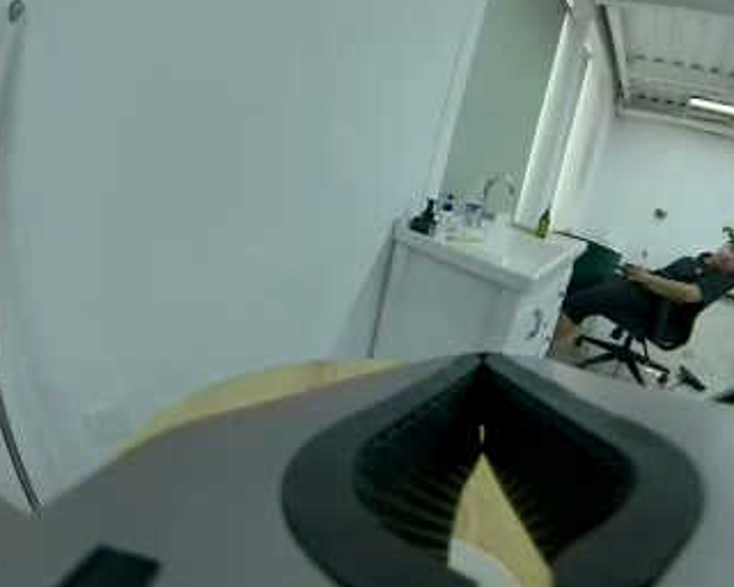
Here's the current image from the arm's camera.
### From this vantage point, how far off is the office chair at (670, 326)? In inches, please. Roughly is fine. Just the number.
54

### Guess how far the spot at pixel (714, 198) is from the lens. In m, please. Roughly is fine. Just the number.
2.62

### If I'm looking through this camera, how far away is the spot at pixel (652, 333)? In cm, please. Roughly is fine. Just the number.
139

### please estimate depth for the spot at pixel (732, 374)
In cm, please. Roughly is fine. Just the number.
163

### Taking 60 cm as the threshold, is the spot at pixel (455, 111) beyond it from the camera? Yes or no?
Yes.

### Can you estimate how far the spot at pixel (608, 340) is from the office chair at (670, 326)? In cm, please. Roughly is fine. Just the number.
52

